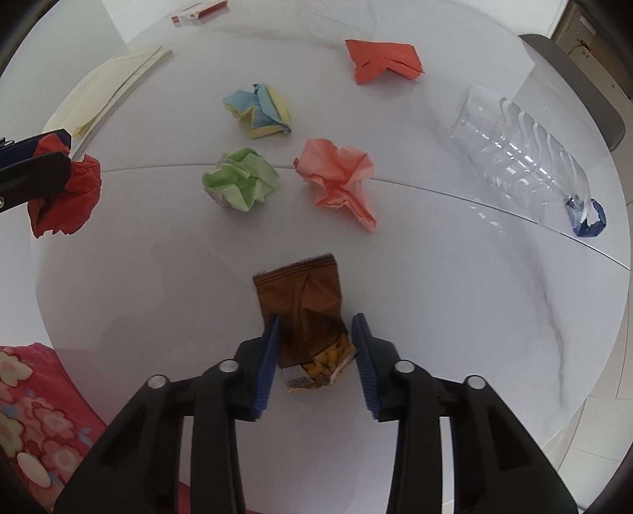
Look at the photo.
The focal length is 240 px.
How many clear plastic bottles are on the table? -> There is one clear plastic bottle on the table.
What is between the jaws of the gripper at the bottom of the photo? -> A brown wrapper
Check whether the distance from the camera to the surface at column 361, row 153 exceeds 6.4 cm. Reply YES or NO. -> YES
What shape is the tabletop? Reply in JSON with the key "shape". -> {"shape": "round"}
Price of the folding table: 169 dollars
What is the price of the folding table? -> 169 dollars
Estimate how far from the lens the brown snack wrapper at column 304, row 308 is. (Unit: cm) -> 11.7 cm from the camera.
Between the surface at column 266, row 429 and the surface at column 463, row 186, how much farther out is the latter, in cm? -> It's 3.2 cm deeper.
